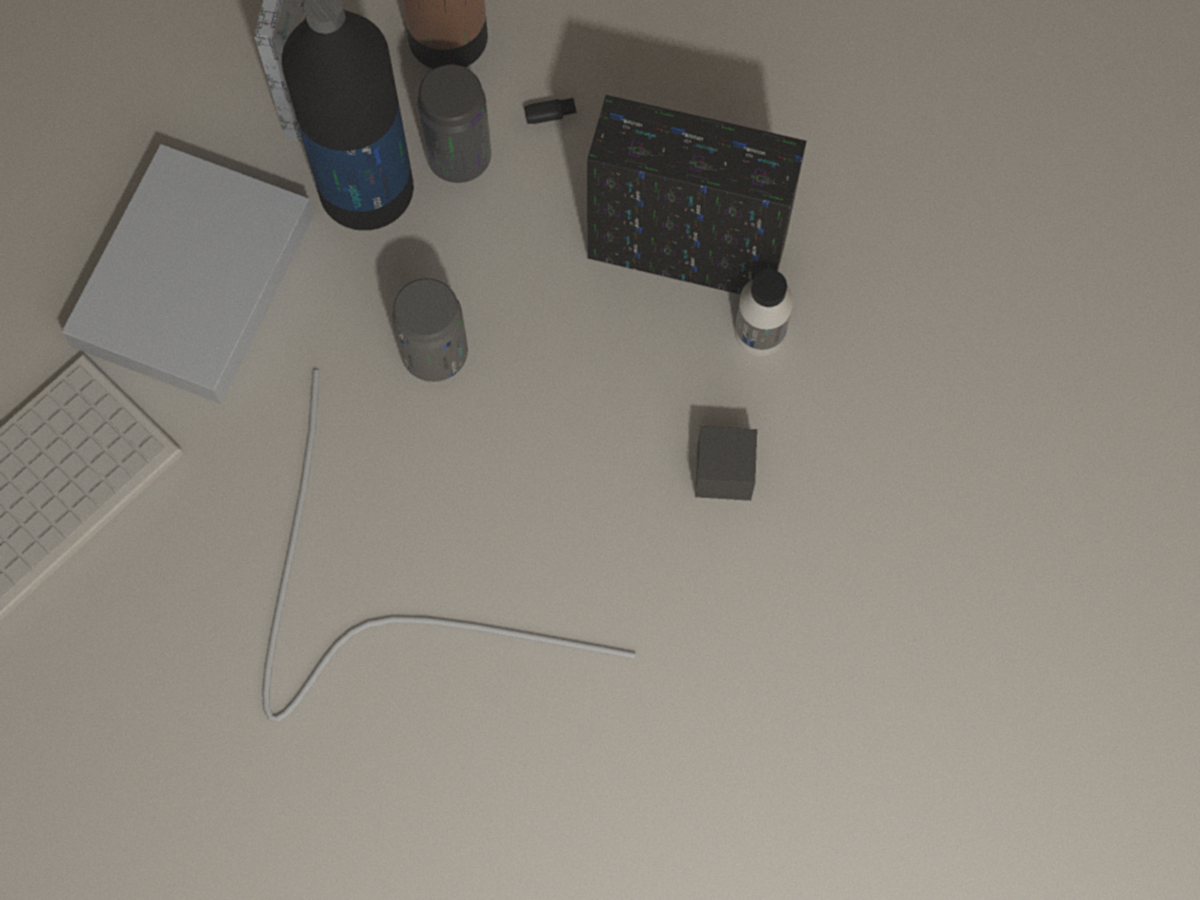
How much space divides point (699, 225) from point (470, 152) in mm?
233

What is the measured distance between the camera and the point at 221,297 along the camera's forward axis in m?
1.77

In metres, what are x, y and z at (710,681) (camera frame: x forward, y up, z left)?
(1.697, -0.196, -0.094)

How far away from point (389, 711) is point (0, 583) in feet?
1.15

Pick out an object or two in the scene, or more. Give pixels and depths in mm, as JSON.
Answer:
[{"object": "bottle", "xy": [349, 115], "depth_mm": 1633}, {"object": "cube", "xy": [726, 463], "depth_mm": 1709}]

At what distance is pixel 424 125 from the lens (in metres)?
1.77

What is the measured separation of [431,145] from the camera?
5.878 feet

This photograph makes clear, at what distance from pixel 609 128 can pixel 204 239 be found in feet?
1.30

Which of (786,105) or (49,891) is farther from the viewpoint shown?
(786,105)

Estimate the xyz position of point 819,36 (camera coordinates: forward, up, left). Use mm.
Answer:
(1903, 392, -208)

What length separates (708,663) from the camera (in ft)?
5.58

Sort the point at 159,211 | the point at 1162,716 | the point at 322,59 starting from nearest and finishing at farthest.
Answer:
the point at 322,59
the point at 1162,716
the point at 159,211

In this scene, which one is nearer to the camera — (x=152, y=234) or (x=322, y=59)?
(x=322, y=59)

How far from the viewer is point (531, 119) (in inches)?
73.21

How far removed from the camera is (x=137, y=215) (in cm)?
180.0

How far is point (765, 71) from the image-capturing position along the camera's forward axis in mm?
1890

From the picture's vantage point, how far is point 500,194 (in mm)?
1847

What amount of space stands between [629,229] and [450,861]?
55.9 cm
